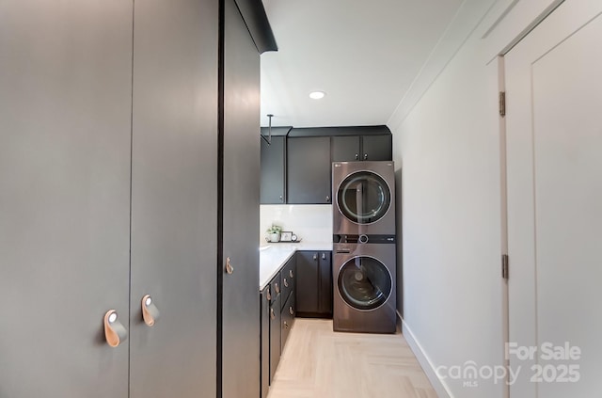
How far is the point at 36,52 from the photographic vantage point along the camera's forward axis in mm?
400

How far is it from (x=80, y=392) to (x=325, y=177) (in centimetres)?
325

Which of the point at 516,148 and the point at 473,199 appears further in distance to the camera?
the point at 473,199

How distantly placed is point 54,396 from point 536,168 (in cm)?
149

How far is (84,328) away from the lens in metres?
0.47

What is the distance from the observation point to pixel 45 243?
41 centimetres

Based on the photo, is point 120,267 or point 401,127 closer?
point 120,267

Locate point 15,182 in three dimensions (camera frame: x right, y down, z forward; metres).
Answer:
(-0.38, -0.02, 0.37)

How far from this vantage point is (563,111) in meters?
0.95

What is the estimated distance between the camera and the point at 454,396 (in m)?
1.71

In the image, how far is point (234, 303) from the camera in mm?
1199

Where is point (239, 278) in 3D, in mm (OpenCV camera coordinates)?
(-275, 357, 1246)

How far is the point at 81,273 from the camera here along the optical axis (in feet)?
1.54

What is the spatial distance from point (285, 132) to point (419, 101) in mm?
1663

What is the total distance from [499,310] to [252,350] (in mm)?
1228

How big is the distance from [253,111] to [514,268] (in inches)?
56.0

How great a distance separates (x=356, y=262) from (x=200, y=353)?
241 cm

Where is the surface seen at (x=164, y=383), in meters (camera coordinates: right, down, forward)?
(-0.34, 0.46, 0.70)

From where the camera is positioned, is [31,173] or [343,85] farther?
[343,85]

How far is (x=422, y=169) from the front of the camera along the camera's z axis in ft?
7.82

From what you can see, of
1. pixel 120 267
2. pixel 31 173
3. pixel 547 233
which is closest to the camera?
pixel 31 173

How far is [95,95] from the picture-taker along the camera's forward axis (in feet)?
1.62

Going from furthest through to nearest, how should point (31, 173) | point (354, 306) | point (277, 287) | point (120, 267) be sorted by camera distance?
point (354, 306), point (277, 287), point (120, 267), point (31, 173)
